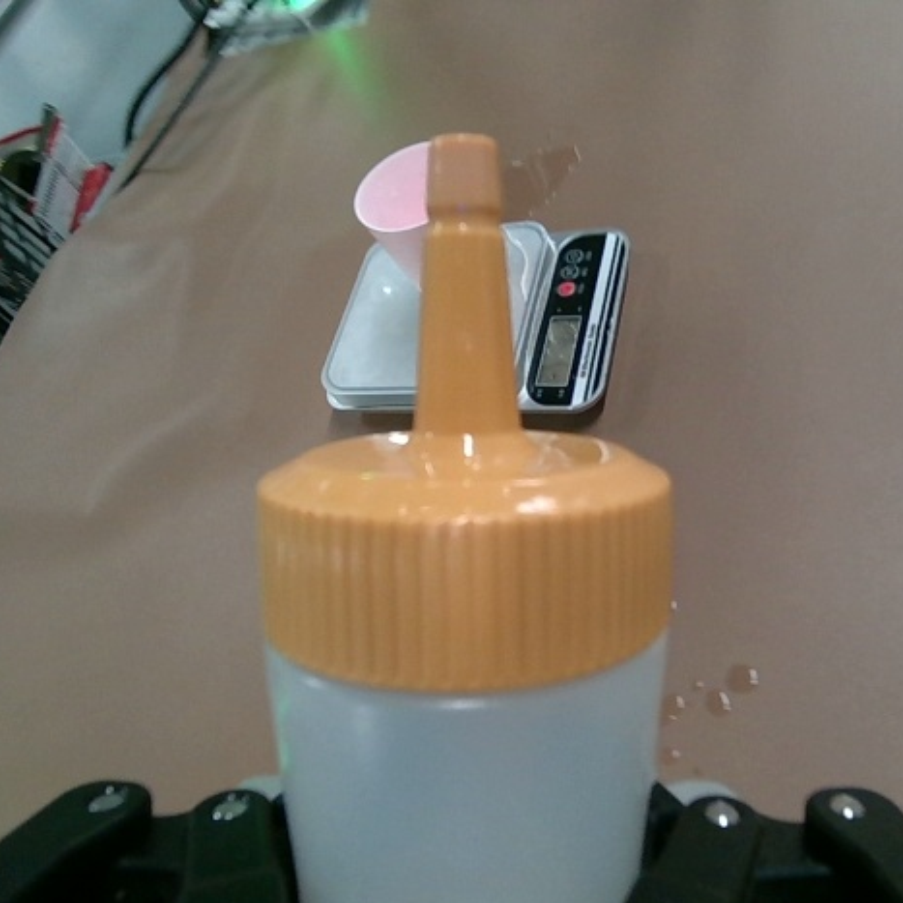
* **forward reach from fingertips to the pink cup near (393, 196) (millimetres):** 311
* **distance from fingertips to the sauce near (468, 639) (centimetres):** 8.4
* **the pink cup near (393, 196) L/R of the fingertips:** left
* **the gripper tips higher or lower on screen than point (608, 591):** lower
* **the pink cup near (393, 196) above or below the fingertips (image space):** above
